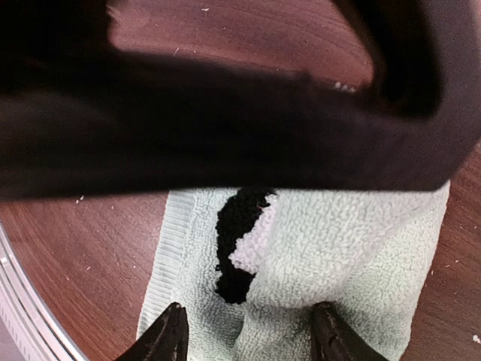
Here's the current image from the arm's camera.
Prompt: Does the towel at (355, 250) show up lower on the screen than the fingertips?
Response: no

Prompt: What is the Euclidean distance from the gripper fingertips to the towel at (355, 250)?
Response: approximately 0.053m

